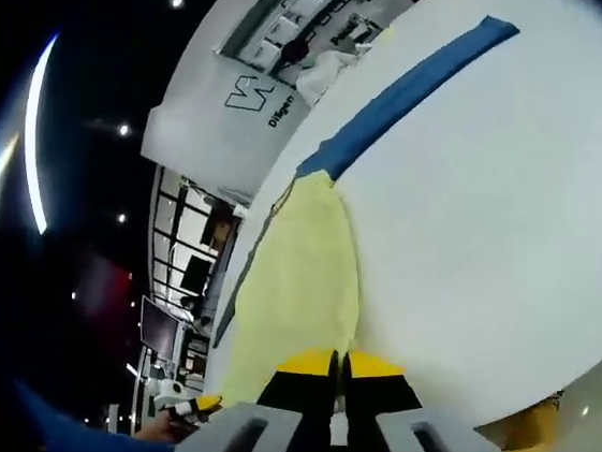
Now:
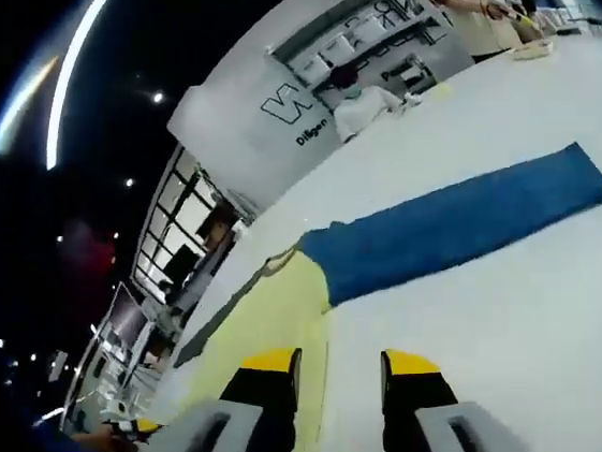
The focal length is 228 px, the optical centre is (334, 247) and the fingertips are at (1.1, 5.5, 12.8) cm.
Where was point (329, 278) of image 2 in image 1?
[328, 168]
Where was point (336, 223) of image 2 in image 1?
[324, 142]
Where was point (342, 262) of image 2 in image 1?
[335, 154]
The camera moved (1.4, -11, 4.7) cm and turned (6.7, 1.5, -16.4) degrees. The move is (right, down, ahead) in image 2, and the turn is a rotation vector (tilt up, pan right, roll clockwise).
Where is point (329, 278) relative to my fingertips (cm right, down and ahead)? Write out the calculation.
Same point in image 1: (328, 168)
Lens distortion: small
With the camera's turn undone = (328, 168) rotated by (-6.7, -1.5, 16.4) degrees = (340, 197)
Shift in y = 197 - 278 = -81 px
Pixels from centre = 197 - 247 = -50 px
Depth = (focal length × move down - pixels from centre × move ahead) / shift = (228 × (-11) - (-50) × 4.7) / (-81) = (-2508 - (-235)) / (-81) = -2273 / (-81) = 28.1 cm
Right of the camera = (x - centre x) × depth / focal length = (329 - 334) × 28.1 / 228 = -0.6 cm
Down from the camera = (y - centre y) × depth / focal length = (278 - 247) × 28.1 / 228 = 3.8 cm
Offset = (right, down, depth) - fingertips = (-0.6, 3.8, 28.1) - (1.1, 5.5, 12.8) = (-1.7, -1.7, 15.3) cm
Is that point where the fingertips would close? no
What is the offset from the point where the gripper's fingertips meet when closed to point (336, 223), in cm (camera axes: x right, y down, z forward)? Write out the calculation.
Same point in image 1: (324, 142)
Lens distortion: too large to triangulate
Estimated depth ≈ 38.0 cm
Right of the camera = (x - centre x) × depth / focal length = (336 - 334) × 38.0 / 228 = 0.3 cm
Down from the camera = (y - centre y) × depth / focal length = (223 - 247) × 38.0 / 228 = -4.0 cm
Offset = (right, down, depth) - fingertips = (0.3, -4.0, 38.0) - (1.1, 5.5, 12.8) = (-0.8, -9.5, 25.2) cm
Is that point where the fingertips would close? no
